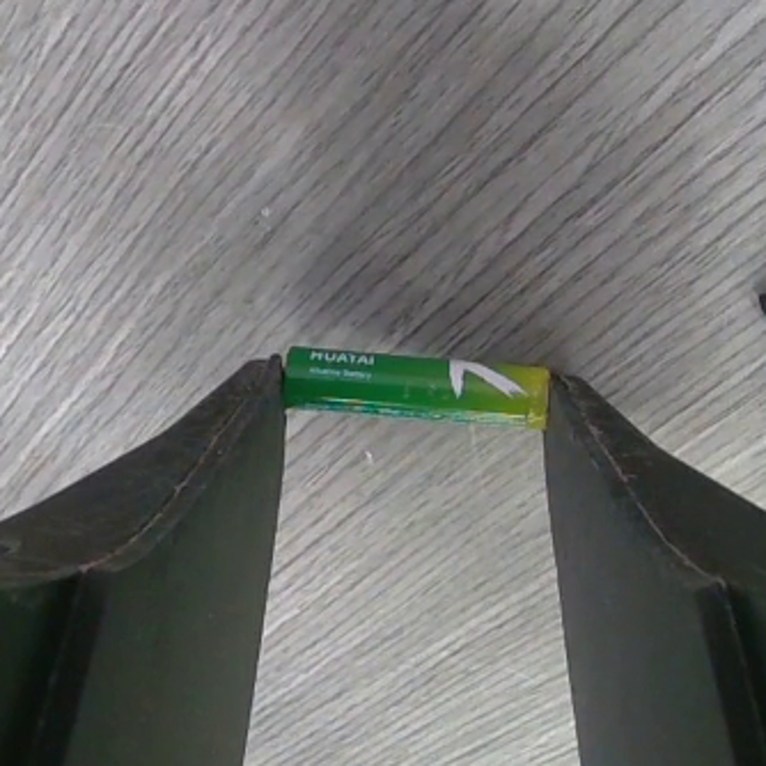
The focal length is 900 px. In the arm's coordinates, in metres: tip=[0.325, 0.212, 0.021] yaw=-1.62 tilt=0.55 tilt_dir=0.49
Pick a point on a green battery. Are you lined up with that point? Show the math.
Green battery: pixel (324, 379)
Where the gripper would land: (415, 396)
Offset right in the picture ≈ -0.012 m
Offset up in the picture ≈ 0.006 m
Picture right, in the arm's axes = (cos(yaw), sin(yaw)) = (cos(-1.62), sin(-1.62)) = (-0.049, -0.999)
Picture up, in the arm's axes = (-sin(yaw), cos(yaw)) = (0.999, -0.049)
Move = offset right * picture right + offset up * picture up = -0.012 * (-0.049, -0.999) + 0.006 * (0.999, -0.049) = (0.007, 0.012) m
Target = tip + move = (0.325, 0.212) + (0.007, 0.012) = (0.332, 0.224) m
Distance to move = sqrt(0.007^2 + 0.012^2) = 0.014 m
Lined up (within 0.02 m)? 0.014 < 0.02, so yes
